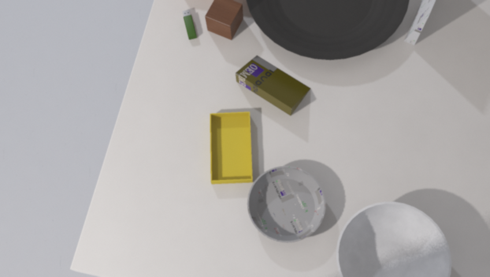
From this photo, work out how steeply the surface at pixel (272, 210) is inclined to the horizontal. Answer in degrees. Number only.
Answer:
0
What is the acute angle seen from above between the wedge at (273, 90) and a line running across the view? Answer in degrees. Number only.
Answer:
35
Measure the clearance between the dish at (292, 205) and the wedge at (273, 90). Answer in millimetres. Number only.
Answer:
87
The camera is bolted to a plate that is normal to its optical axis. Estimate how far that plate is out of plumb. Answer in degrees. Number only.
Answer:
70
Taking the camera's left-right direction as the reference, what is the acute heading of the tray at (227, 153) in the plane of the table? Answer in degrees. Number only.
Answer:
88
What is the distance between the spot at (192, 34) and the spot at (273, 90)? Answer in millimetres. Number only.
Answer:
168
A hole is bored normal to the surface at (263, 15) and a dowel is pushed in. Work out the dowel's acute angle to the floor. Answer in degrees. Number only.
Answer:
66
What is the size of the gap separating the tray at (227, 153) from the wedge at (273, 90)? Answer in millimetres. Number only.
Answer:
34
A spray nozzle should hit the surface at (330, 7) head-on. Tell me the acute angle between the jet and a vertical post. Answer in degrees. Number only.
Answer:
0
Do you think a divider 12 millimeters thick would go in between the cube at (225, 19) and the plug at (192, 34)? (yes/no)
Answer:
Yes
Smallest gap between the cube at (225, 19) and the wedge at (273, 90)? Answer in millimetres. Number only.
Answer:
49
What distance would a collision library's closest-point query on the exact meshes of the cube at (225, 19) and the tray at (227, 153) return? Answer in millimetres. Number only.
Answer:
132
